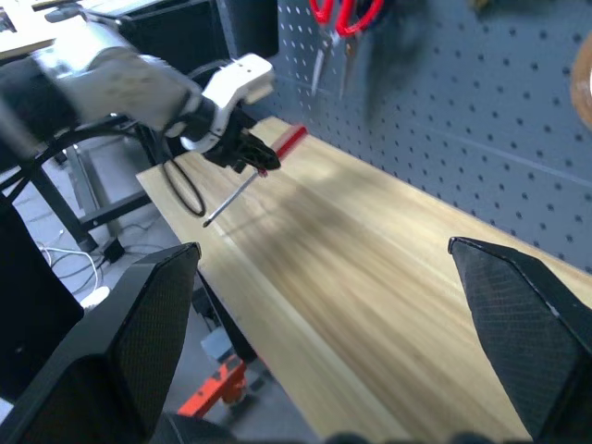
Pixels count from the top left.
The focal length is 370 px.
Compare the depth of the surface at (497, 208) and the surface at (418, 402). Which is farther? surface at (497, 208)
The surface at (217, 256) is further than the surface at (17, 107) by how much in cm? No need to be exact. 18
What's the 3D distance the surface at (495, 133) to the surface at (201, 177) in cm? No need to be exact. 42
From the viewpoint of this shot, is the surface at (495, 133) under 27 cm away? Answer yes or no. no
